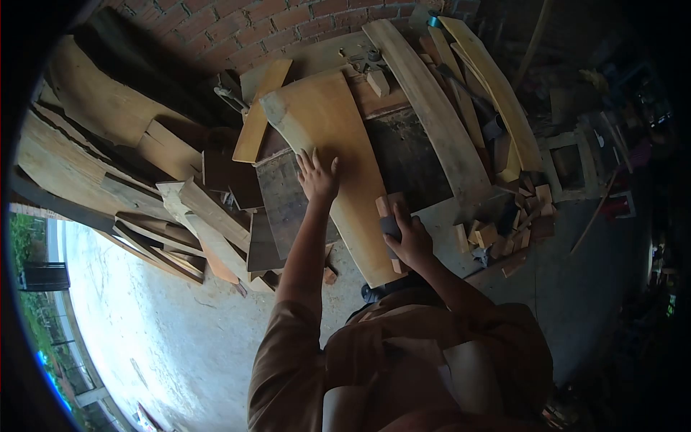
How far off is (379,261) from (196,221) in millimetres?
845

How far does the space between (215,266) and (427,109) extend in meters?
1.37

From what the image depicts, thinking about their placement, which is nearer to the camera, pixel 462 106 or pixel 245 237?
pixel 462 106

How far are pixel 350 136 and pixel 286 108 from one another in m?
0.20

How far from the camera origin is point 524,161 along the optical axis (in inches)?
16.52

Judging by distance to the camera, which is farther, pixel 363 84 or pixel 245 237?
pixel 245 237

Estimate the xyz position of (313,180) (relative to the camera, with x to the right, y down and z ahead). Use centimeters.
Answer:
(-7.8, -8.1, 48.8)

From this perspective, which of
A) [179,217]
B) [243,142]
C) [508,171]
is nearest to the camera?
[508,171]

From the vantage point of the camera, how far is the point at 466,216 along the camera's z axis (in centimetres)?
125.5

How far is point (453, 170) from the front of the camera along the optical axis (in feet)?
1.59

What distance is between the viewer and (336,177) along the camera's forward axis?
49.4 centimetres

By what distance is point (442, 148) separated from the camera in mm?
490

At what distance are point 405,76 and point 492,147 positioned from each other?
331 mm

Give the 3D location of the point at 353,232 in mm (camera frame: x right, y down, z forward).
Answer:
(15, 38, 530)

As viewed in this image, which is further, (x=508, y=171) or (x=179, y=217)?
(x=179, y=217)

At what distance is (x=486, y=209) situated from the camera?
1.21 meters

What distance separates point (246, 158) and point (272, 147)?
8.3 centimetres

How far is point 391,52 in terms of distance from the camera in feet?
1.71

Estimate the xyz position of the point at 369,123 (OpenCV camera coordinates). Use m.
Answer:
(0.059, -0.257, 0.569)

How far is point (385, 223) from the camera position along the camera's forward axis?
1.627 feet

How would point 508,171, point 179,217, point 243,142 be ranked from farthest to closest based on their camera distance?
point 179,217 > point 243,142 > point 508,171

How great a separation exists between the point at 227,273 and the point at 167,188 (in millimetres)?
680

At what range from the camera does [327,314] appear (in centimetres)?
128.3
